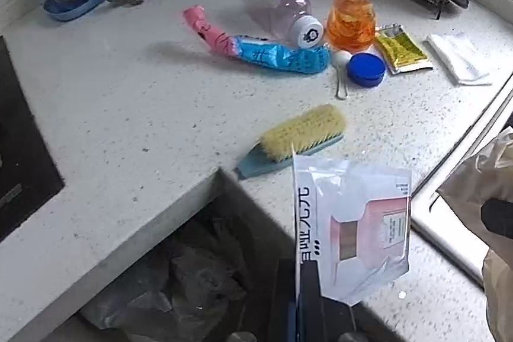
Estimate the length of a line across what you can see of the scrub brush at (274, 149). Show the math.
Physical size ≈ 11.7 cm
Edge pixels: (236, 168), (343, 115)
Size in the image = √((343 − 236)² + (168 − 115)²) = 119 px
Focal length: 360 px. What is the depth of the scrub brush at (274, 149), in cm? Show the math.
Distance = focal length × physical size / size in the image = 360 × 11.7 / 119 = 35.4 cm
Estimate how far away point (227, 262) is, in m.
0.782
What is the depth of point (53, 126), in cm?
36.7
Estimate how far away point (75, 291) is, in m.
0.286
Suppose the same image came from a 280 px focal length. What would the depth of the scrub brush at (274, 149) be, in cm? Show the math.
Distance = focal length × physical size / size in the image = 280 × 11.7 / 119 = 27.5 cm
